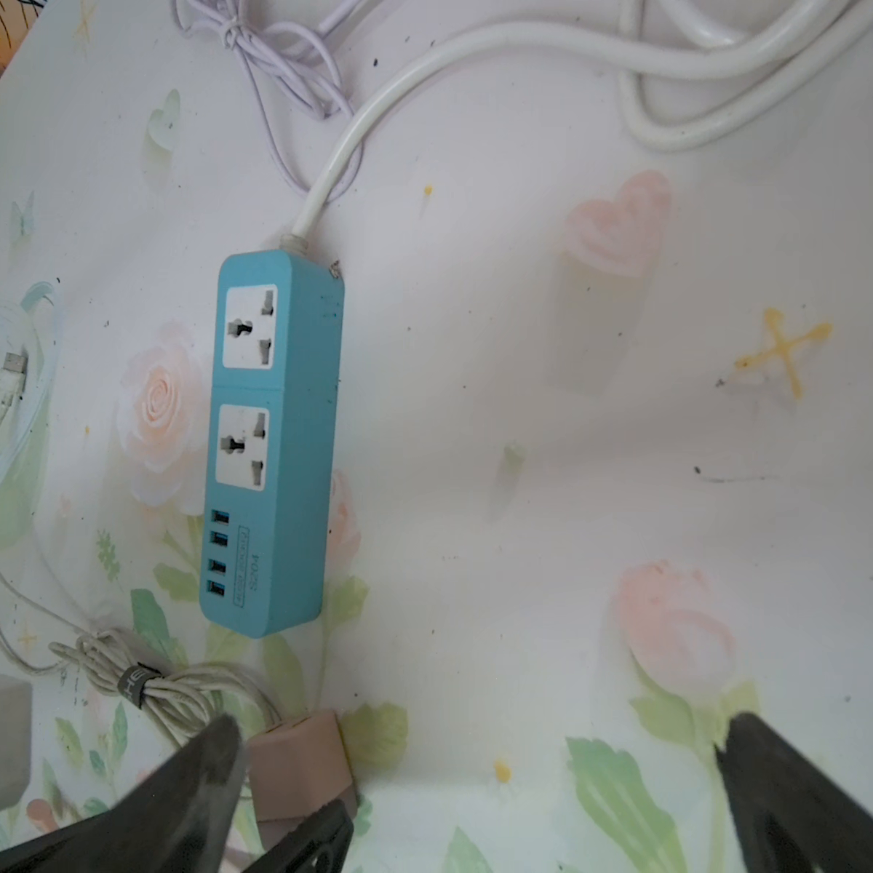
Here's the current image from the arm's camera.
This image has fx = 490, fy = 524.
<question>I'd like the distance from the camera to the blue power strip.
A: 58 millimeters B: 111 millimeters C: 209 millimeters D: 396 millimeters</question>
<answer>C</answer>
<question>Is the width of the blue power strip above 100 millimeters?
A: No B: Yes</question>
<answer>A</answer>
